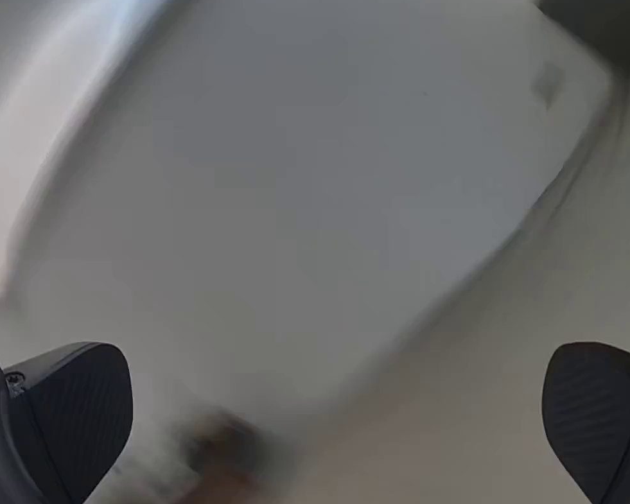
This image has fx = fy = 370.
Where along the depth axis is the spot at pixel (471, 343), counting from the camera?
2.9 ft.
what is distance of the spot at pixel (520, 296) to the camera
2.8 ft.
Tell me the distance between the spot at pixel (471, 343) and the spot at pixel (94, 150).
6.1 ft.
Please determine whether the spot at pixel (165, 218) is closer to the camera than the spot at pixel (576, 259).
No.
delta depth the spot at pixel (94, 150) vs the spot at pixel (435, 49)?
1.3 ft.
